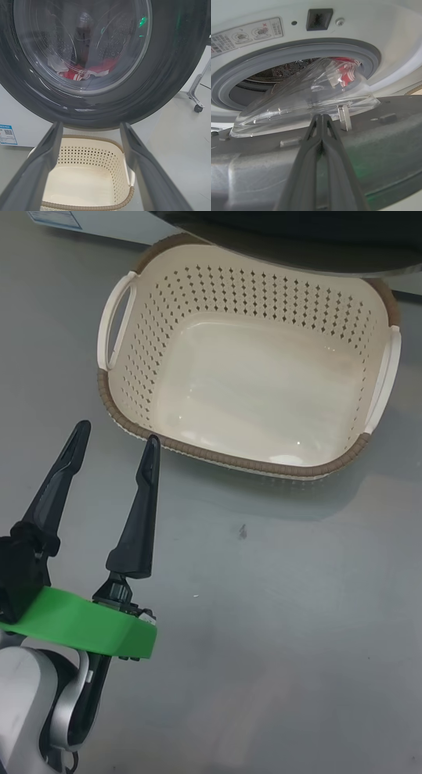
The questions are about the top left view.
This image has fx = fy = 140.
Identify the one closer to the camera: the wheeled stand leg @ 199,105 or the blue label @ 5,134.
the blue label

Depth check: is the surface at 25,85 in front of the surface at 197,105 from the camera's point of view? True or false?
true

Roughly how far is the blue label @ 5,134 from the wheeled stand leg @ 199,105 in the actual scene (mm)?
1228 millimeters

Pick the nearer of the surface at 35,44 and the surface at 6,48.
the surface at 6,48

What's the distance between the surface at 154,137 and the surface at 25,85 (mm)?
675 millimeters

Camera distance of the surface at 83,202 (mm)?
442 millimeters

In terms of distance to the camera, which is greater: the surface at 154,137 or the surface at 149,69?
the surface at 154,137

